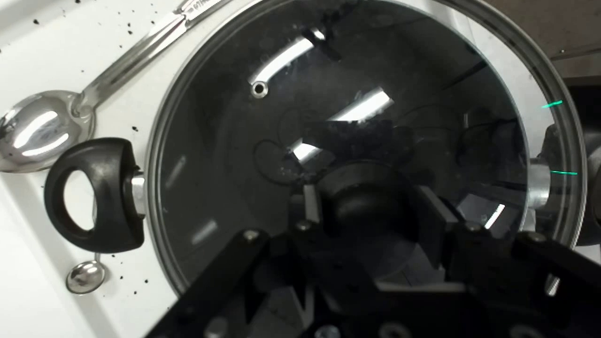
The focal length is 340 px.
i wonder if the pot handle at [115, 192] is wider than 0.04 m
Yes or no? Yes
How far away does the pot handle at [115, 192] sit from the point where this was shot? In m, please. 0.233 m
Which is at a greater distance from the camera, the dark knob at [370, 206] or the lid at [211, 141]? The lid
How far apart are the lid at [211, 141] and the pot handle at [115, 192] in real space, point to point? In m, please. 0.076 m
